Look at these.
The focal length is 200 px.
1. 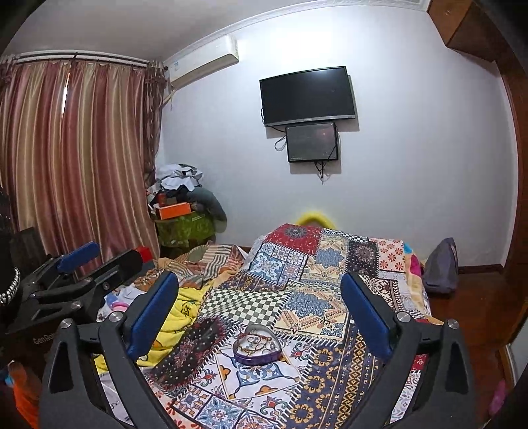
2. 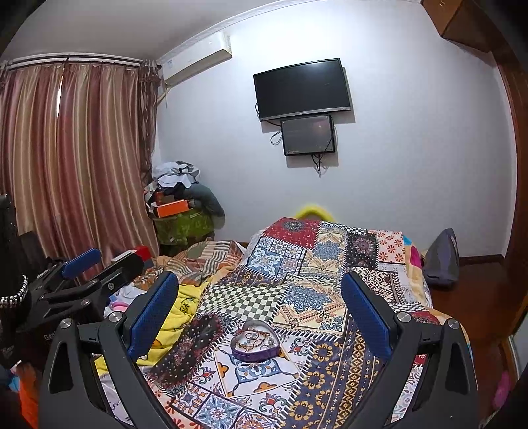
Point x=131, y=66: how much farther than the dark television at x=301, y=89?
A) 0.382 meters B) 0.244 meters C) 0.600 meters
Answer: B
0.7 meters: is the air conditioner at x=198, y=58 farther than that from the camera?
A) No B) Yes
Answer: B
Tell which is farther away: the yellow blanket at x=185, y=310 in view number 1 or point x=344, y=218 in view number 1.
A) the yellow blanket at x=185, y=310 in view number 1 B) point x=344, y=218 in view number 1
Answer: B
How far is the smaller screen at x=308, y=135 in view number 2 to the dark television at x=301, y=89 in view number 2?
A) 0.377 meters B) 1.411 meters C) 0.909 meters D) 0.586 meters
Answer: A
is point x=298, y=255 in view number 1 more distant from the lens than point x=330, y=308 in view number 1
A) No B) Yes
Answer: B
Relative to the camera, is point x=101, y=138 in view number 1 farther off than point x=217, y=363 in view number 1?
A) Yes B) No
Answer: A
